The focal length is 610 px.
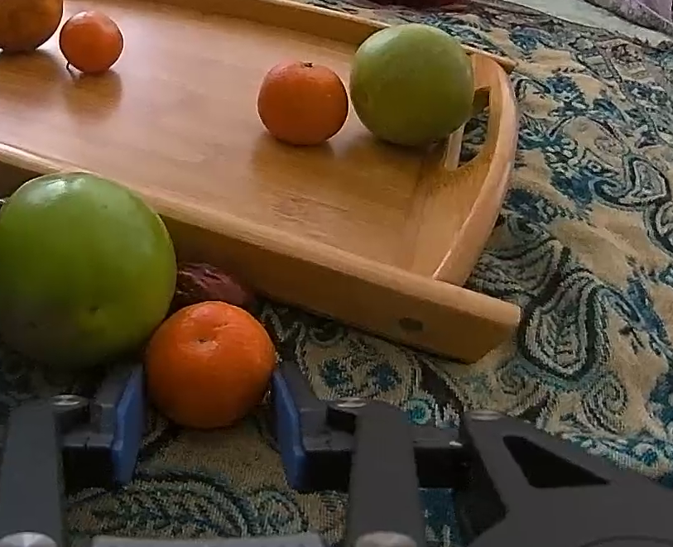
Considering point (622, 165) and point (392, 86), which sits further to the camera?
point (622, 165)

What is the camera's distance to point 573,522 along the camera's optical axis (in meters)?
0.065

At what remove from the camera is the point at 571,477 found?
0.080m

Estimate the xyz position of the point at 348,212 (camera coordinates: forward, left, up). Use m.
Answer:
(0.246, -0.005, 0.024)

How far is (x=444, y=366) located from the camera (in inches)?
7.76

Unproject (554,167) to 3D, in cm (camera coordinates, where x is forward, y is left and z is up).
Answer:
(31.3, -11.8, 5.3)

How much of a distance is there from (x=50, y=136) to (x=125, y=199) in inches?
4.86

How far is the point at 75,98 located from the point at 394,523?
277 mm

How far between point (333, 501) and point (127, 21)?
13.35 inches

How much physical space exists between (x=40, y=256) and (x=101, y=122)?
14.3 cm

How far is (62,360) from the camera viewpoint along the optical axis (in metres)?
0.152

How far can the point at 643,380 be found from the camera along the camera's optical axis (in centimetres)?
19.7

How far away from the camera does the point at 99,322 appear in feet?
0.486

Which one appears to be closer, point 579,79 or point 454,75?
point 454,75

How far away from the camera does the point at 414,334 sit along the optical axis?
196 millimetres

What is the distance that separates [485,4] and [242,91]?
378 mm

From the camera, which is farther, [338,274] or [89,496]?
[338,274]

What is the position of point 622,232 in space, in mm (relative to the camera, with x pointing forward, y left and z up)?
(274, -138, 16)

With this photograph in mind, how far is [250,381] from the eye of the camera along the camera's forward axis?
0.144 m

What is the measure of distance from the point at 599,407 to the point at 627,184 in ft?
0.527

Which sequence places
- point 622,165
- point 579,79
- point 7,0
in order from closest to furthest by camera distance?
1. point 7,0
2. point 622,165
3. point 579,79

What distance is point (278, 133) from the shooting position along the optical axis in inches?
10.60

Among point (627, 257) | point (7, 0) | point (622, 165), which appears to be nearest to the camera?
point (627, 257)
